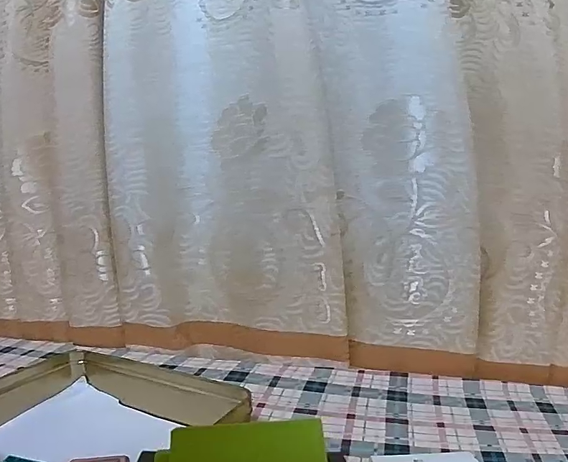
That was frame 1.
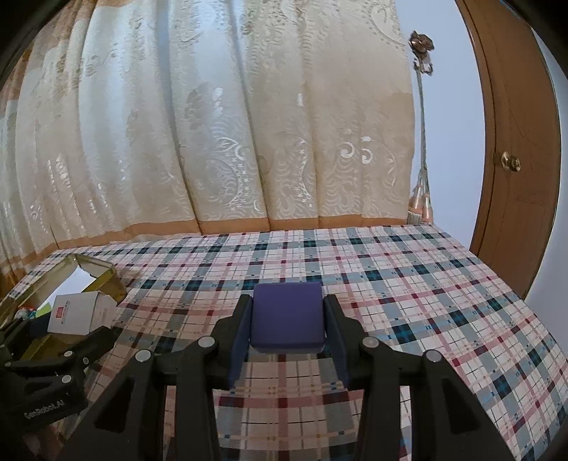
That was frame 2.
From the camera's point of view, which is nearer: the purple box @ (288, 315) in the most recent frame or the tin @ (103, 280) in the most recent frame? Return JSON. {"estimate": "purple box"}
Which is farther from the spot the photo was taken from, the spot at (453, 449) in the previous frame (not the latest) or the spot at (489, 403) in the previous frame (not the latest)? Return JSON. {"estimate": "spot at (489, 403) in the previous frame (not the latest)"}
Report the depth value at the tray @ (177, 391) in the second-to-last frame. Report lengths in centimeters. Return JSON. {"estimate_cm": 33.0}
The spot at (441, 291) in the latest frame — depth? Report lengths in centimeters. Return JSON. {"estimate_cm": 23.5}
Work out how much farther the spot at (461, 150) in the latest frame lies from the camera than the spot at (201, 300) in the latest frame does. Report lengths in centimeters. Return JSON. {"estimate_cm": 14.1}
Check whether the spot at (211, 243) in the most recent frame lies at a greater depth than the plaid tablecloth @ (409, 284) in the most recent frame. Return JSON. {"estimate": true}
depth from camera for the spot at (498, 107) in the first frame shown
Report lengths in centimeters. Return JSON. {"estimate_cm": 43.7}
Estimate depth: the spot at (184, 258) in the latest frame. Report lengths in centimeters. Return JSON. {"estimate_cm": 35.7}
